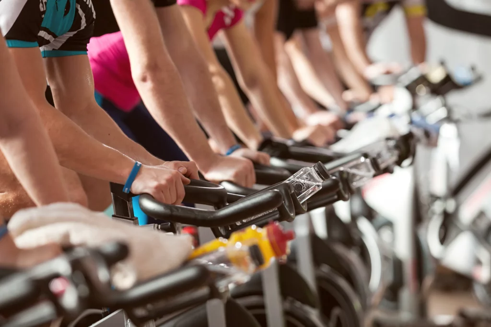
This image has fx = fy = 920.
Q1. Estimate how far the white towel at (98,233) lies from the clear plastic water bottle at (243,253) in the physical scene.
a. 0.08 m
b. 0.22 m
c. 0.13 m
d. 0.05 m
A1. b.

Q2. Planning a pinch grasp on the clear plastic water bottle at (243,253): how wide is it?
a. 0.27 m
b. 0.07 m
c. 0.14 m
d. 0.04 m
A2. b.

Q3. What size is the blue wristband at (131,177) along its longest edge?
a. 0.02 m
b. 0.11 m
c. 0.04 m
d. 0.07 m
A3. d.

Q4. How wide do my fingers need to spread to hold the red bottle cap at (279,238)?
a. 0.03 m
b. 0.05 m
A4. b.

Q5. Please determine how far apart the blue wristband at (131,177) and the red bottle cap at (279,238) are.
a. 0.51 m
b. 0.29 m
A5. a.

